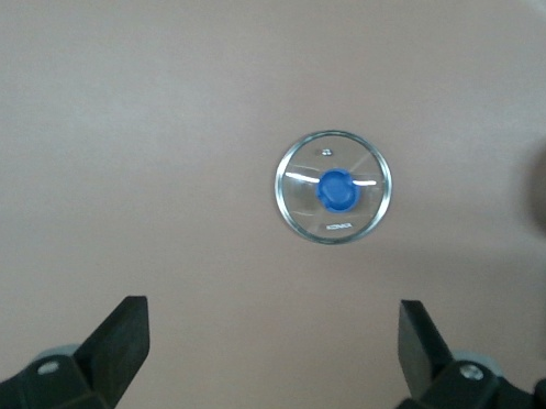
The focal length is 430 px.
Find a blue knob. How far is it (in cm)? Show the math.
Location: (337, 191)
Opposite edges: (325, 172), (349, 209)
Size in pixels = √((349 − 325)² + (209 − 172)²) = 44 px
True size ≈ 6.1 cm
Distance = focal length × true size ÷ size in pixels = 430 × 6.1 ÷ 44 = 59.6 cm
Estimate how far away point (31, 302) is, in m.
0.632
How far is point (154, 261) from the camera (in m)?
0.639
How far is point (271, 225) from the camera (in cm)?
64.5
